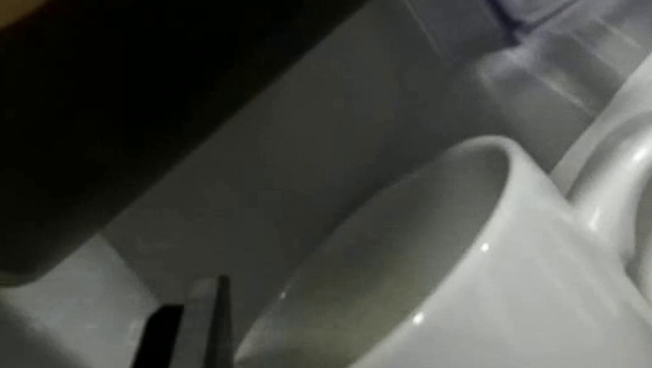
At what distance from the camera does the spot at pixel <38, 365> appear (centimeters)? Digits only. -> 20.3
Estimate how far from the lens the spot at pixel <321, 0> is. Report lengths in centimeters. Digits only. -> 13.1
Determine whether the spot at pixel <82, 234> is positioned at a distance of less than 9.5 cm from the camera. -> no
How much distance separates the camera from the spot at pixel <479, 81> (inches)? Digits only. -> 7.5
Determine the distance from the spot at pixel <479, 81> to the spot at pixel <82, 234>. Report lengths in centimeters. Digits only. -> 9.4
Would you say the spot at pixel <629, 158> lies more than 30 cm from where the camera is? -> no
